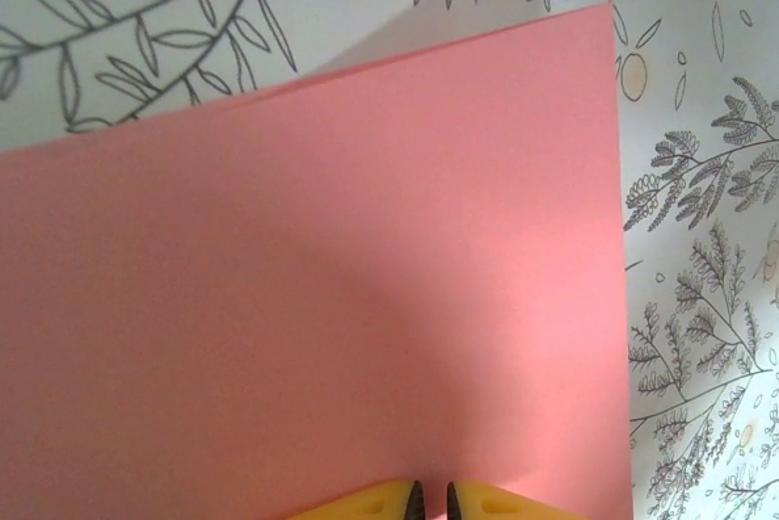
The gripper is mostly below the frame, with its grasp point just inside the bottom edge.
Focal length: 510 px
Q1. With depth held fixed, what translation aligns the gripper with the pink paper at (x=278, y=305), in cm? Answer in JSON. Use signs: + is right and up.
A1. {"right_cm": -2.1, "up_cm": 4.3}

